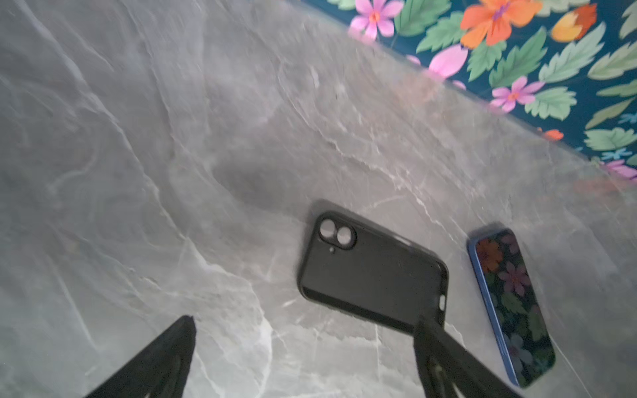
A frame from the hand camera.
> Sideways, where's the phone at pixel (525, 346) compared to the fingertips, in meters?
0.241 m to the right, approximately.
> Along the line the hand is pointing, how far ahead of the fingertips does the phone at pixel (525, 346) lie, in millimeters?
Looks like 85 mm.
